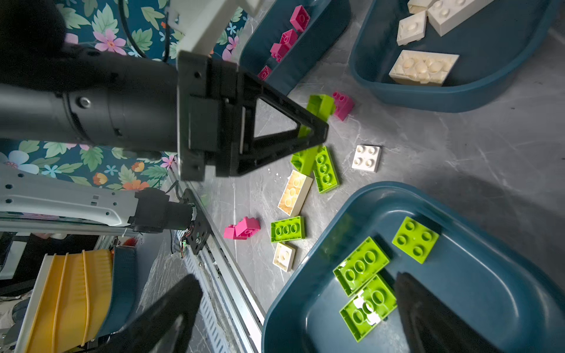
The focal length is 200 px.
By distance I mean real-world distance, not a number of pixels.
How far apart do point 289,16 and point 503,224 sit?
0.484m

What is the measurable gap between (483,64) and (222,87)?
272 millimetres

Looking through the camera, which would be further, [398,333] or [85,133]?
[398,333]

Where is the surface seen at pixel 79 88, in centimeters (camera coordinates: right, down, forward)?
(-12.5, -4.4, 11.4)

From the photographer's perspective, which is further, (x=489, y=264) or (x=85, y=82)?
(x=489, y=264)

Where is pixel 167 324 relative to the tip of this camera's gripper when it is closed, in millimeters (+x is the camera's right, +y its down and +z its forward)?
(-45, 1, -23)

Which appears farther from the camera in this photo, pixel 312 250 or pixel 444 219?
pixel 312 250

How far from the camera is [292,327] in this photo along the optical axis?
0.828 feet

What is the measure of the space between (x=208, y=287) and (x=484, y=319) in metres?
0.432

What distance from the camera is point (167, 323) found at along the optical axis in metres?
0.071

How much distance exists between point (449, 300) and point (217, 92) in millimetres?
258

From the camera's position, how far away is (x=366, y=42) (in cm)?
25.8

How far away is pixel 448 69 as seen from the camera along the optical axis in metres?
0.214

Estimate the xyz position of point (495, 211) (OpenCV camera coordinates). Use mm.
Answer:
(185, 36, 182)

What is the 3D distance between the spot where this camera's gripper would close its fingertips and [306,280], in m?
0.161

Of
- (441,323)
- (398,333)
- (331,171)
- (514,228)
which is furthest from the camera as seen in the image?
(331,171)

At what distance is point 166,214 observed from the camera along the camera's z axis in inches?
18.24

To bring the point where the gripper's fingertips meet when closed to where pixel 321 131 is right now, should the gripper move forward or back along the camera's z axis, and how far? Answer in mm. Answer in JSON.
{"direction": "forward", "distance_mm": 75}

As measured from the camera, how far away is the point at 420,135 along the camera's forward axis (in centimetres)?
23.8

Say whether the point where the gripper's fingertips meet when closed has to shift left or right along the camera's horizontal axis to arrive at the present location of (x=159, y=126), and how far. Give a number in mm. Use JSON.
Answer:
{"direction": "left", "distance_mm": 86}

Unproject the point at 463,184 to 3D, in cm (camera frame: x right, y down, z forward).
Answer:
(17.1, 1.4, 20.2)

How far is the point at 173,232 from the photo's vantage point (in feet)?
1.891

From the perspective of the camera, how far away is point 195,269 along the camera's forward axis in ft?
1.501

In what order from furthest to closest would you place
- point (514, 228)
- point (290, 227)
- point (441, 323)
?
point (290, 227)
point (514, 228)
point (441, 323)

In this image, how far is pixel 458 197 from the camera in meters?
0.202

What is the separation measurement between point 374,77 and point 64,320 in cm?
88.0

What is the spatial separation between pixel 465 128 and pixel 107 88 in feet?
1.014
